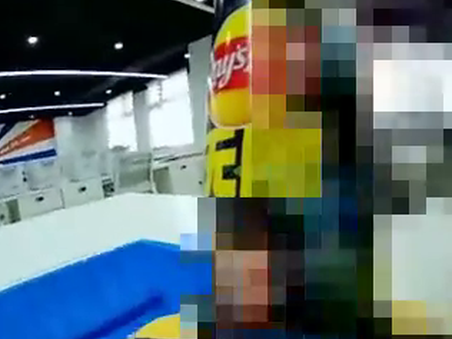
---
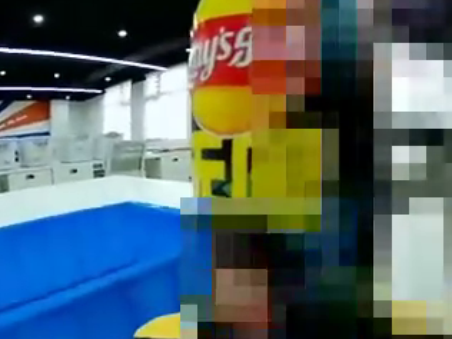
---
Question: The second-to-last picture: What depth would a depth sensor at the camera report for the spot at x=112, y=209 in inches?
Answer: 35.7 inches

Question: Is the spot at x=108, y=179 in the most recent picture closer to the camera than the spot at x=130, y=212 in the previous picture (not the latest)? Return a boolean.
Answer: false

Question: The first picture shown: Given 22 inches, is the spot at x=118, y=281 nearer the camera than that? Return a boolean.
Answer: true

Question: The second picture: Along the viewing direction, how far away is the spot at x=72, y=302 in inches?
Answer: 4.3 inches

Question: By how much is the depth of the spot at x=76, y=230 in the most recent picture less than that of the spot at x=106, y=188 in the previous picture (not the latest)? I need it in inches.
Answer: 91.7 inches

